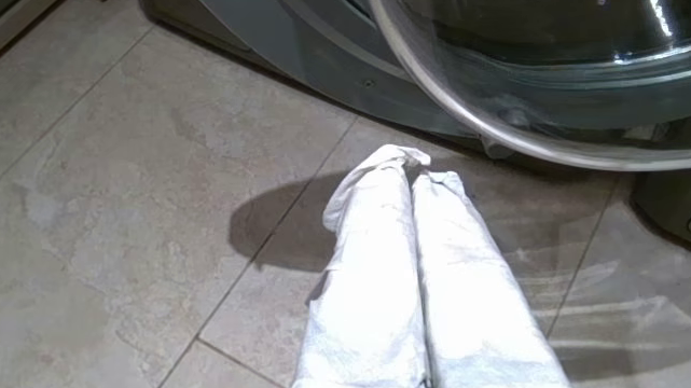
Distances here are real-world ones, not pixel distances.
Tell me the distance between pixel [498, 211] and pixel [104, 374].
Roughly 51 cm
Now find how far pixel [194, 182] is from pixel [594, 240].
Roughly 51 cm
Estimate, in the real 3D scene, the distance from pixel [114, 38] to pixel [209, 299].
Roughly 45 cm
